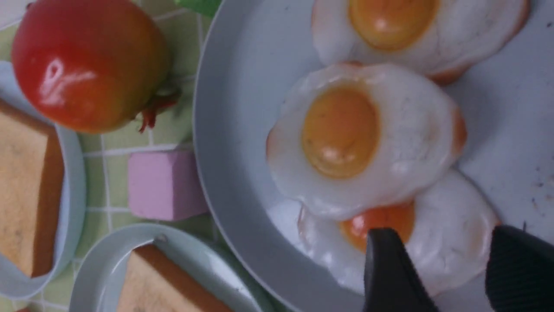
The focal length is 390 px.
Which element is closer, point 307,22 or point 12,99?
point 307,22

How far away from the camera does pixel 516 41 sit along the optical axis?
15.7 centimetres

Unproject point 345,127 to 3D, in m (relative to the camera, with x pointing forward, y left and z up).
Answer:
(0.177, -0.027, 0.016)

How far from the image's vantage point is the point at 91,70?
0.632 feet

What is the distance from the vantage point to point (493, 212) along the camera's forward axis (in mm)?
163

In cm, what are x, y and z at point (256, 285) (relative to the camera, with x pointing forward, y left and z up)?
(22.0, 1.6, -6.8)

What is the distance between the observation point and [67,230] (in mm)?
284

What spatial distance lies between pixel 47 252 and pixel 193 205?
17.5 cm

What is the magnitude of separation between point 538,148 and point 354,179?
7.3cm

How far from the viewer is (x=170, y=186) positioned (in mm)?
209

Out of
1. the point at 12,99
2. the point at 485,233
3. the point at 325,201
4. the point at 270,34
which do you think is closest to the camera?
the point at 485,233

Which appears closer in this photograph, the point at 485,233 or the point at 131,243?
the point at 485,233

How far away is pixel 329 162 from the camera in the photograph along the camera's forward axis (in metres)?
0.181

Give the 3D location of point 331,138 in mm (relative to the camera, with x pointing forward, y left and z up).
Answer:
(180, -21, 11)

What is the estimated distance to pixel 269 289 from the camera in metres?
0.194

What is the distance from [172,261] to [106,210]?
0.255ft

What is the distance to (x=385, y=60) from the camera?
0.582 feet

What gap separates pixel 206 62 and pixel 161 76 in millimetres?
31

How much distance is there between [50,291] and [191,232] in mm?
177

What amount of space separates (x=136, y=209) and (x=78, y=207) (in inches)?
3.70

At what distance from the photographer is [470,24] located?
0.526 ft

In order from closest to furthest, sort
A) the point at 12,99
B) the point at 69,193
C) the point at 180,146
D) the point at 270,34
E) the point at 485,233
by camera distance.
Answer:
1. the point at 485,233
2. the point at 270,34
3. the point at 180,146
4. the point at 69,193
5. the point at 12,99

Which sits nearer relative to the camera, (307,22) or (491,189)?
(491,189)
